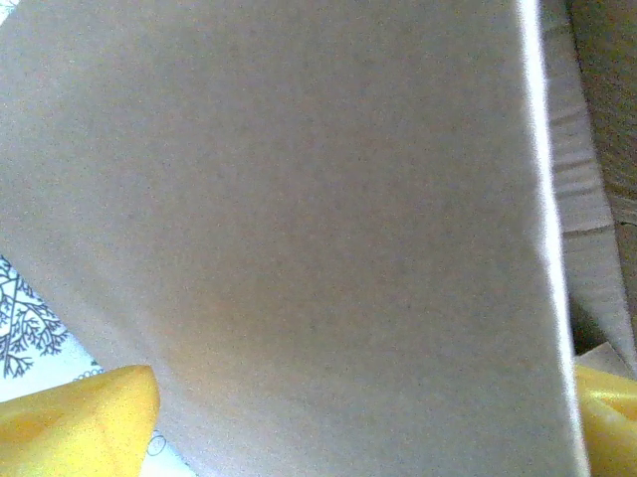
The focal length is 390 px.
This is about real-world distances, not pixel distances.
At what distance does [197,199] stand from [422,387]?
0.05m

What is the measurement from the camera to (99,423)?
0.238ft

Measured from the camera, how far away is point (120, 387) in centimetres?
8.1

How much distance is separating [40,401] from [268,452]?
0.06 m

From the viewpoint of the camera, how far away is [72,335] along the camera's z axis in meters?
0.15

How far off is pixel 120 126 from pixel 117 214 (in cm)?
2.3

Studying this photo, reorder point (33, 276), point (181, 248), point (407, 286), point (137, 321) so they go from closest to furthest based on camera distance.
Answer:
point (407, 286)
point (181, 248)
point (137, 321)
point (33, 276)

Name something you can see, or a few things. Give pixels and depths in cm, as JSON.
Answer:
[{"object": "cardboard panel", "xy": [299, 219], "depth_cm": 5.7}]

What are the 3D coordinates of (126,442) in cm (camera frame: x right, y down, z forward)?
(-4.2, 4.4, 8.2)

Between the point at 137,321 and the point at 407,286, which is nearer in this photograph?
the point at 407,286

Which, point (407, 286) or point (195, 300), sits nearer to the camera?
point (407, 286)

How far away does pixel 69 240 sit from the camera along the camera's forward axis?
0.11 meters

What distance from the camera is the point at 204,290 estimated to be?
81mm

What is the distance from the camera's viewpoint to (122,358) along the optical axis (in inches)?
5.33

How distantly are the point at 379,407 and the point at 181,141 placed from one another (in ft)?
0.19

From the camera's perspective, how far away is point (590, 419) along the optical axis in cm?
6.4

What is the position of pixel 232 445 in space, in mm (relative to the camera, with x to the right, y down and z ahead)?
(-29, 68, 126)

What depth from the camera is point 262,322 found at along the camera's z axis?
76 mm
